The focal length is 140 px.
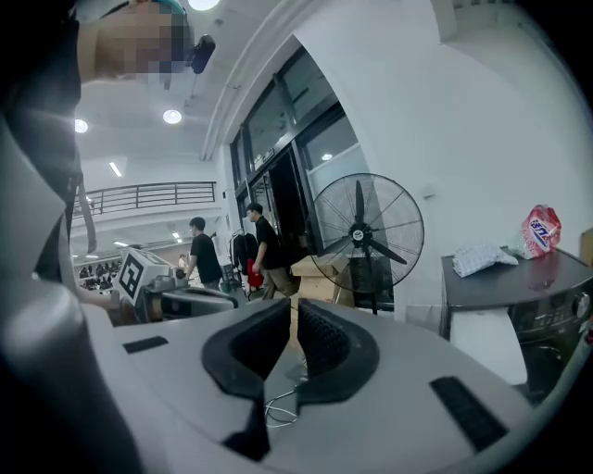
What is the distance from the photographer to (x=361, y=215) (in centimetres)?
84.4

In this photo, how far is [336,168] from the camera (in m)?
1.626

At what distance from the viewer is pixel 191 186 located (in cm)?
398.3

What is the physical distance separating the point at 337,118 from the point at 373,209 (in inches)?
58.69

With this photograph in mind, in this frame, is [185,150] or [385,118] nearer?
[385,118]

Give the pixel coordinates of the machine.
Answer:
(519, 297)

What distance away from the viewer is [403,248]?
0.733 m

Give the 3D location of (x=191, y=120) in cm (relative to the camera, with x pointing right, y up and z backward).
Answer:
(-309.1, 334.5, -284.0)

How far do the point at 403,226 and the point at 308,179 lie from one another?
1.512m

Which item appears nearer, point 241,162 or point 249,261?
point 249,261

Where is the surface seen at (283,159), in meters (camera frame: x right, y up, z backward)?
(-0.208, 1.271, -2.214)

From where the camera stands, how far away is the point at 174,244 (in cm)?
402.6

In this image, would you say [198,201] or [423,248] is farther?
[198,201]

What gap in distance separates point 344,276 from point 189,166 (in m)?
5.807

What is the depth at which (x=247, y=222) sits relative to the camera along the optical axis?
141.05 inches

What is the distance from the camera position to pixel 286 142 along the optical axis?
1994 millimetres

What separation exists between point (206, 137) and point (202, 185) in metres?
1.640

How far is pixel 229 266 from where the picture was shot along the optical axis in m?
3.519
